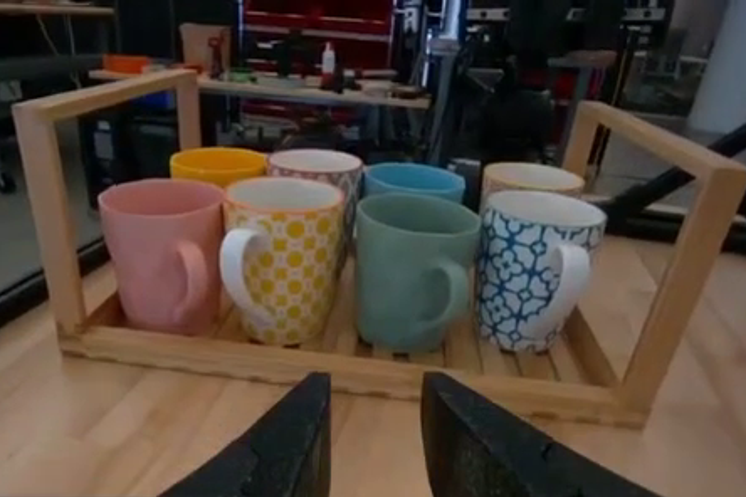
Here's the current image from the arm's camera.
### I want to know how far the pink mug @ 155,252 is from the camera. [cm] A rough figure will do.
It's 36 cm away.

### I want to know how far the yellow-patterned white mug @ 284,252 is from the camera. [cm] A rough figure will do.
It's 36 cm away.

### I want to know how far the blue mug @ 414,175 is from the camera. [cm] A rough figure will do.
It's 50 cm away.

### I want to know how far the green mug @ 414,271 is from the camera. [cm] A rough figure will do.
It's 35 cm away.

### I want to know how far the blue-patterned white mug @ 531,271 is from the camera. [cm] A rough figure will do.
It's 37 cm away.

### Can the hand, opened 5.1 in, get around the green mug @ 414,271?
yes

